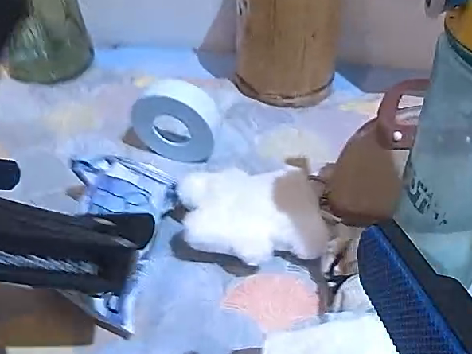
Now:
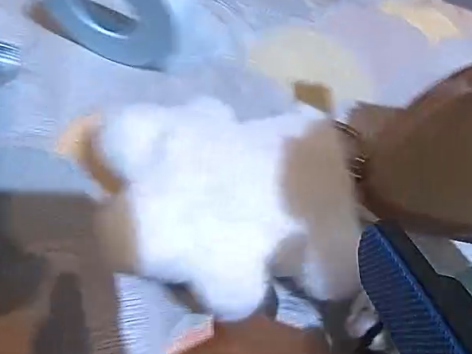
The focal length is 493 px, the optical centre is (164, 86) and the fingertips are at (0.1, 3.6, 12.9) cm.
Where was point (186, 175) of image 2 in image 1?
[224, 197]
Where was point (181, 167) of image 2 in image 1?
[221, 195]
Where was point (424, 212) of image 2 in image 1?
[363, 212]
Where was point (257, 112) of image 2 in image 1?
[260, 171]
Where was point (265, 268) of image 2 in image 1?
[271, 241]
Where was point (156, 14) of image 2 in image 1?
[202, 131]
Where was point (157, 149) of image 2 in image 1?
[207, 189]
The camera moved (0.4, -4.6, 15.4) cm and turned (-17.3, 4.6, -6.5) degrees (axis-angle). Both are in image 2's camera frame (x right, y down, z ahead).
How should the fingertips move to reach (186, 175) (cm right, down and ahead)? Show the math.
In image 1: (224, 197)
Lens distortion: small
Corrected for the turn = (224, 197) rotated by (17.3, -4.6, 6.5) degrees = (179, 50)
Shift in y = 50 - 175 = -125 px
Pixels from centre = 50 - 86 = -36 px
Depth = (focal length × move down - pixels from centre × move ahead) / shift = (493 × (-4.6) - (-36) × 15.4) / (-125) = (-2267.8 - (-554.4)) / (-125) = -1713.4 / (-125) = 13.7 cm
Right of the camera = (x - centre x) × depth / focal length = (186 - 164) × 13.7 / 493 = 0.6 cm
Down from the camera = (y - centre y) × depth / focal length = (175 - 86) × 13.7 / 493 = 2.5 cm
Offset = (right, down, depth) - fingertips = (0.6, 2.5, 13.7) - (0.1, 3.6, 12.9) = (0.5, -1.1, 0.8) cm
Would the fingertips close on that exact spot? maybe
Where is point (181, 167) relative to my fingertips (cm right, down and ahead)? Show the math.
In image 1: (221, 195)
Lens distortion: small
Corrected for the turn = (221, 195) rotated by (17.3, -4.6, 6.5) degrees = (176, 48)
Shift in y = 48 - 167 = -119 px
Pixels from centre = 48 - 86 = -38 px
Depth = (focal length × move down - pixels from centre × move ahead) / shift = (493 × (-4.6) - (-38) × 15.4) / (-119) = (-2267.8 - (-585.2)) / (-119) = -1682.6 / (-119) = 14.1 cm
Right of the camera = (x - centre x) × depth / focal length = (181 - 164) × 14.1 / 493 = 0.5 cm
Down from the camera = (y - centre y) × depth / focal length = (167 - 86) × 14.1 / 493 = 2.3 cm
Offset = (right, down, depth) - fingertips = (0.5, 2.3, 14.1) - (0.1, 3.6, 12.9) = (0.4, -1.3, 1.2) cm
Would the fingertips close on that exact spot? maybe
